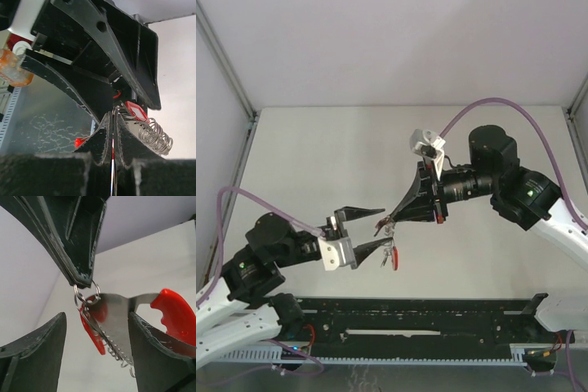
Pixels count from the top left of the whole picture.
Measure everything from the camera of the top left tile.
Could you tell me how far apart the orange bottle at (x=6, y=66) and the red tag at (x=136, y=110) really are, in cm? 62.3
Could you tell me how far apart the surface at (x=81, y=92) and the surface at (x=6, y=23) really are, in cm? 9.2
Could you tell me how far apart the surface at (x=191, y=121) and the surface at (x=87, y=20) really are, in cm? 42.3
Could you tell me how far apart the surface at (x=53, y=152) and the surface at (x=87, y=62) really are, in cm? 44.2
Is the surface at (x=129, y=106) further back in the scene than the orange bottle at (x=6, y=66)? No.
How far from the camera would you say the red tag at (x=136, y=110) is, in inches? 6.7
